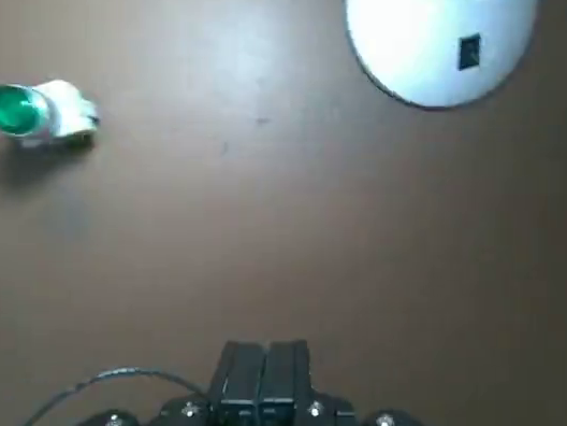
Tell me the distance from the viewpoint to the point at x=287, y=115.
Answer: 12.0 in
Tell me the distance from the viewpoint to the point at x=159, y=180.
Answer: 12.0 in
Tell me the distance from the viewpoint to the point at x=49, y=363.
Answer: 12.5 in
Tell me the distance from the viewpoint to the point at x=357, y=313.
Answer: 13.1 in
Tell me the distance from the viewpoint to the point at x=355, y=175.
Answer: 12.4 in
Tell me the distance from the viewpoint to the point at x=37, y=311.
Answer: 12.3 in
